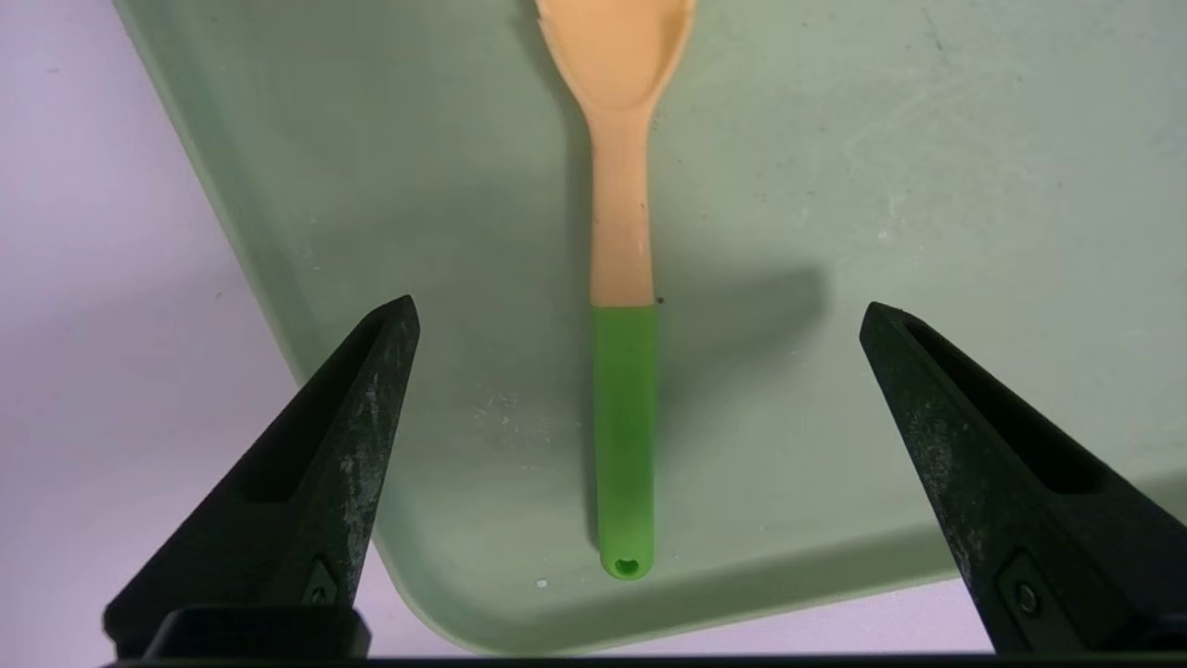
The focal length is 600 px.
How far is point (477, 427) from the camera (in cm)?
15.6
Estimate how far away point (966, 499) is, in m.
0.089
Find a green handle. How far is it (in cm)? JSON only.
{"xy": [624, 326], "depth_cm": 13.2}
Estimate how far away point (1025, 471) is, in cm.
7.8
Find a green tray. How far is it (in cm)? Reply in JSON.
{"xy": [916, 151], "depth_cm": 13.1}
